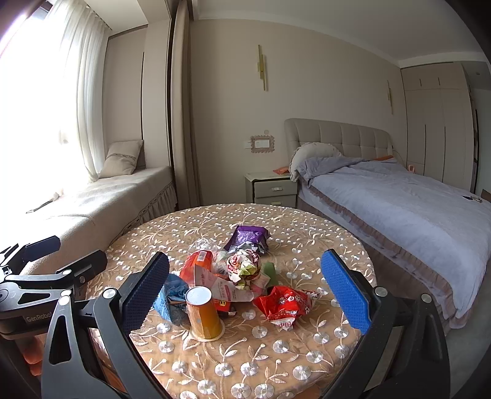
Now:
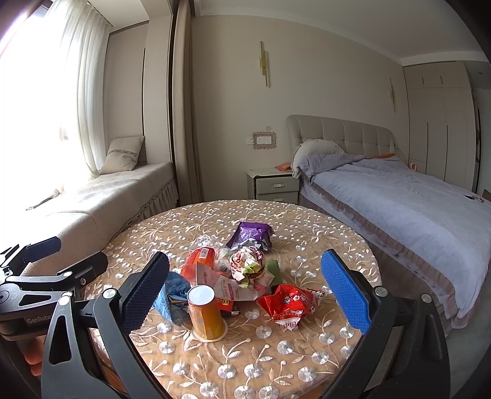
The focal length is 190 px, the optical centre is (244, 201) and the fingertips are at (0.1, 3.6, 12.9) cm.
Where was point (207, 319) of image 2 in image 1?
[205, 319]
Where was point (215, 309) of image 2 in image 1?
[212, 310]
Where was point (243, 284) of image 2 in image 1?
[240, 286]
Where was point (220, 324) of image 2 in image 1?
[218, 324]
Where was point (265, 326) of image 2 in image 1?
[261, 326]
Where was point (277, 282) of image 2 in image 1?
[273, 284]
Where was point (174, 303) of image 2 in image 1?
[173, 304]
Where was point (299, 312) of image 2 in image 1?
[293, 312]
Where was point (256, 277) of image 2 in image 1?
[252, 279]
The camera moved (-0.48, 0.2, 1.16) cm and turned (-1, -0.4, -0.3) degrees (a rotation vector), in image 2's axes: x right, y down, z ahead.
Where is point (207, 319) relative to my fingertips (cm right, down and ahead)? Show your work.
Same point in image 1: (205, 319)
Lens distortion: too large to triangulate
Depth ≈ 21.0 cm
Right of the camera ≈ -4.9 cm
Down from the camera ≈ 15.5 cm
Offset = (right, down, depth) − fingertips = (-4.9, 15.5, 21.0) − (0.1, 3.6, 12.9) = (-5.0, 11.9, 8.1) cm
Would closing now pinch that exact spot? no
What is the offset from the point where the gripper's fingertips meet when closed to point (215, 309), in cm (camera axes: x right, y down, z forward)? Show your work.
Same point in image 1: (212, 310)
Lens distortion: too large to triangulate
Depth ≈ 21.7 cm
Right of the camera ≈ -3.8 cm
Down from the camera ≈ 14.2 cm
Offset = (right, down, depth) − fingertips = (-3.8, 14.2, 21.7) − (0.1, 3.6, 12.9) = (-3.9, 10.6, 8.8) cm
Would closing now pinch that exact spot? no
